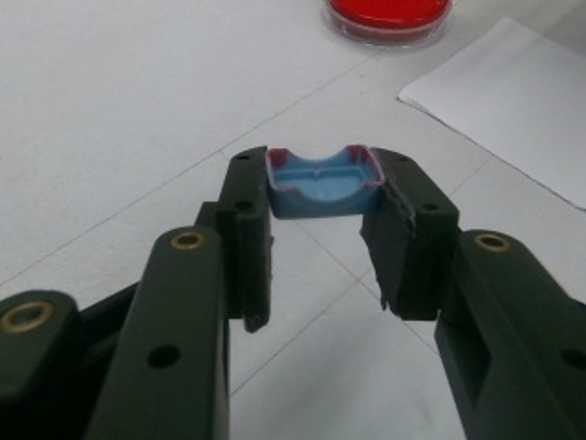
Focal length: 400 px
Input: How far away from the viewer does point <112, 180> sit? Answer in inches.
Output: about 7.2 inches
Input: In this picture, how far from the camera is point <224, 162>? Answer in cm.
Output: about 19.0 centimetres
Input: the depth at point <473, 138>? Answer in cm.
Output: about 19.9 centimetres
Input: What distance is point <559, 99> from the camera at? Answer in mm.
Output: about 215 millimetres
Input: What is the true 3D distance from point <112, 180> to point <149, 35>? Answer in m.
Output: about 0.116 metres
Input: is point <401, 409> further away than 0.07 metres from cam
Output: yep
